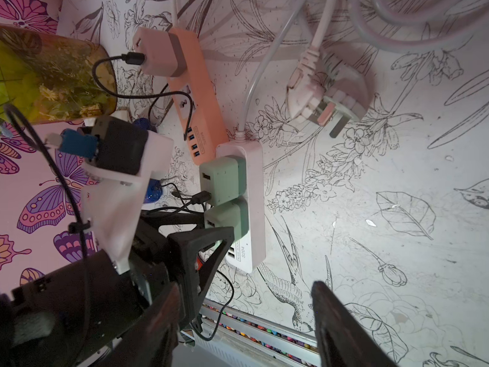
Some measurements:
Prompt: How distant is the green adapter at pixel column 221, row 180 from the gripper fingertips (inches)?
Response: about 4.9 in

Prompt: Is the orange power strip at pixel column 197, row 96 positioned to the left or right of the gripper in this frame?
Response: left

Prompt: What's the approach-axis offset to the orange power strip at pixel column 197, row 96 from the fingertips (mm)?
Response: about 209 mm

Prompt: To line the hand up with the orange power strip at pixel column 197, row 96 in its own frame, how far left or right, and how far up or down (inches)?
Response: left: 2.4 in, up: 2.0 in

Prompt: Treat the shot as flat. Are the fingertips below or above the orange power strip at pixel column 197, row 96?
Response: below

